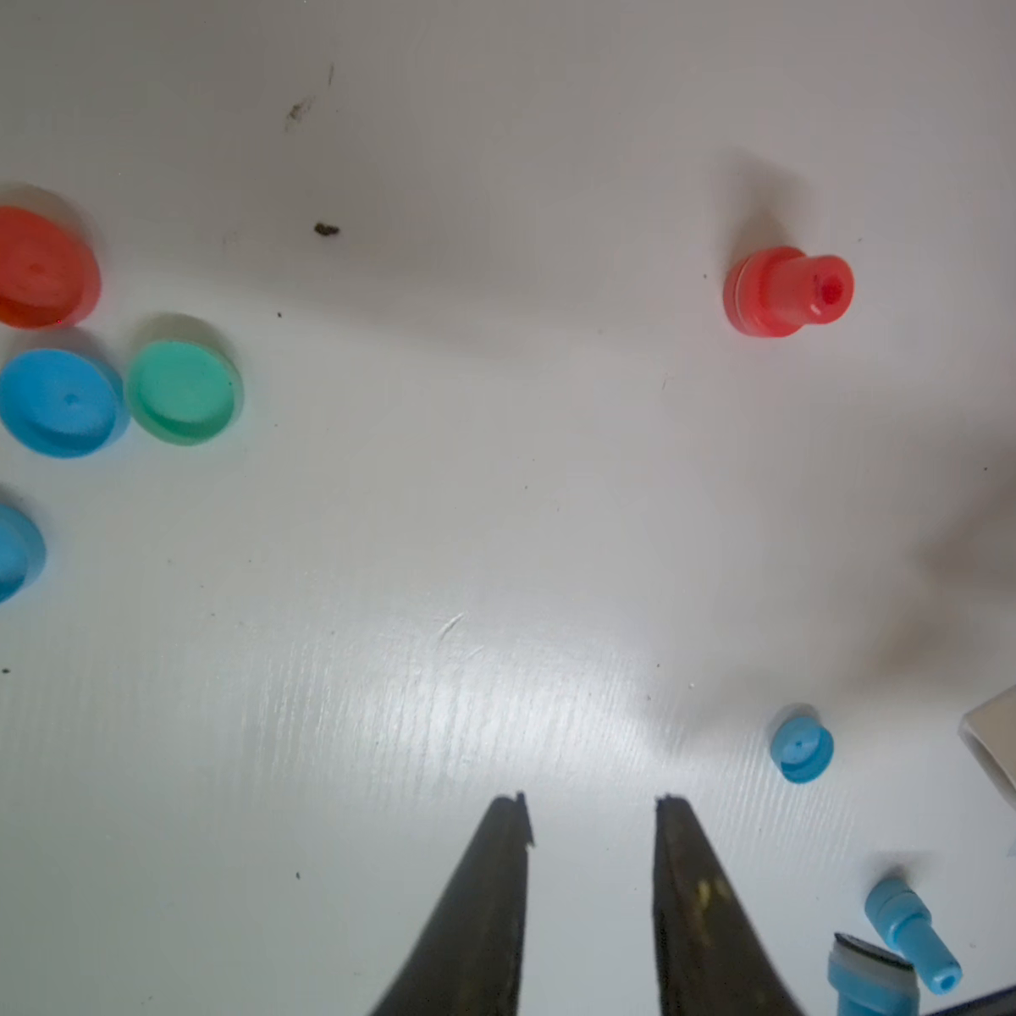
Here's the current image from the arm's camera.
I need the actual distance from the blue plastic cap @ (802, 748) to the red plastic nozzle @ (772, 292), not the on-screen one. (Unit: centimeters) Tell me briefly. approx 18 cm
